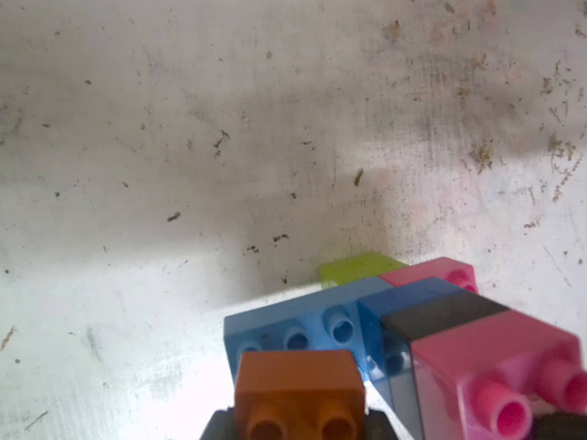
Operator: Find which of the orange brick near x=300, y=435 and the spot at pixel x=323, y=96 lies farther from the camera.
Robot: spot at pixel x=323, y=96
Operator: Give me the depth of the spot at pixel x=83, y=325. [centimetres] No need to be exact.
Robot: 17
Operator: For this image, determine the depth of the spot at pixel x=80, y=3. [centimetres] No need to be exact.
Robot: 16
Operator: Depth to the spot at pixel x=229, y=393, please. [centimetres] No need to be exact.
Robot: 18
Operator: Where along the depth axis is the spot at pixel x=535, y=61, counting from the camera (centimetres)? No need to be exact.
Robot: 20
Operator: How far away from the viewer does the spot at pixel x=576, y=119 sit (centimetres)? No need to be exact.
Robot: 21
